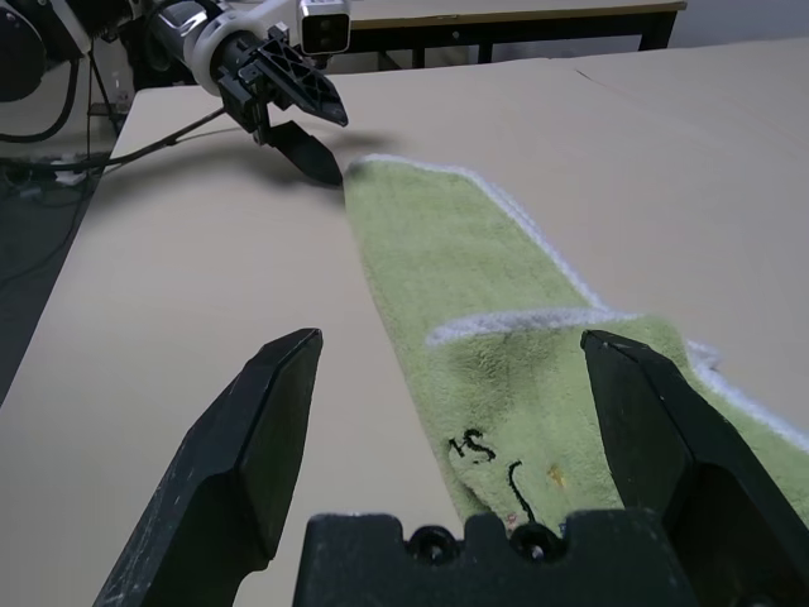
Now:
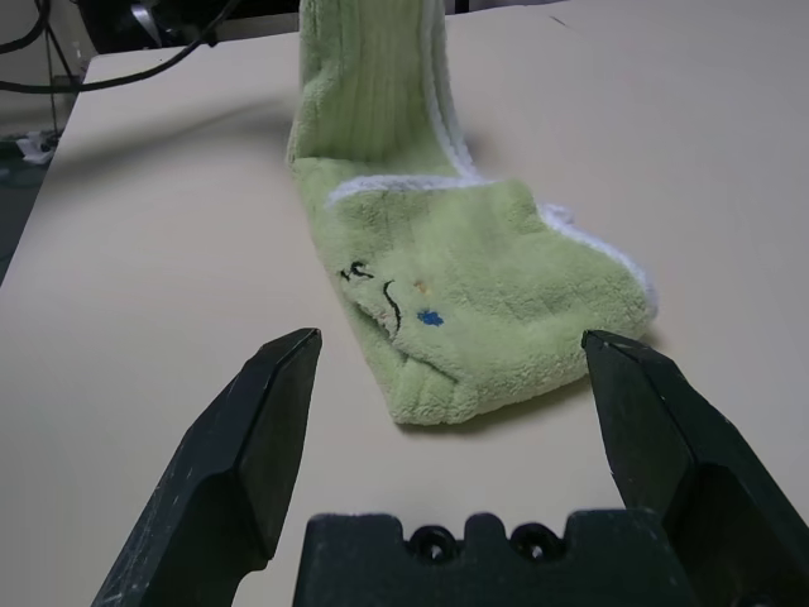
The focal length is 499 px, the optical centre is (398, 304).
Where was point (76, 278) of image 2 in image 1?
[115, 314]
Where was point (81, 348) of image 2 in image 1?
[118, 385]
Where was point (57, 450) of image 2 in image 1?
[93, 488]
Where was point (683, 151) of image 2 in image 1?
[705, 210]
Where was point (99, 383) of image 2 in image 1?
[135, 422]
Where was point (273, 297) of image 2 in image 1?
hidden
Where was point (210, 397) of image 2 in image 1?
hidden
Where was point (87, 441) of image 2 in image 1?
[123, 481]
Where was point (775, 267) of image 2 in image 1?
[801, 332]
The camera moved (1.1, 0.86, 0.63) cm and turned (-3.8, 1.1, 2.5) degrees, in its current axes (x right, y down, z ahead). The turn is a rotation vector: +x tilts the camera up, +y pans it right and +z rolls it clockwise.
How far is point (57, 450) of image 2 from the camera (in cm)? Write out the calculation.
In image 1: (93, 488)
Lens distortion: small
With the camera's turn undone = (93, 488) rotated by (3.8, -1.1, -2.5) degrees = (94, 466)
Parallax in x = 94 - 57 = 37 px
Pixels from centre = 94 - 398 = -304 px
Depth = (focal length * move right - pixels from centre * move ahead) / parallax = (499 * 1.1 - (-304) * 0.63) / 37 = (548.9 - (-191.52)) / 37 = 740.42 / 37 = 20.0 cm
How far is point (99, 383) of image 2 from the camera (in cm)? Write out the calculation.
In image 1: (135, 422)
Lens distortion: small
With the camera's turn undone = (135, 422) rotated by (3.8, -1.1, -2.5) degrees = (131, 400)
Parallax in x = 131 - 99 = 32 px
Pixels from centre = 131 - 398 = -267 px
Depth = (focal length * move right - pixels from centre * move ahead) / parallax = (499 * 1.1 - (-267) * 0.63) / 32 = (548.9 - (-168.21)) / 32 = 717.11 / 32 = 22.4 cm
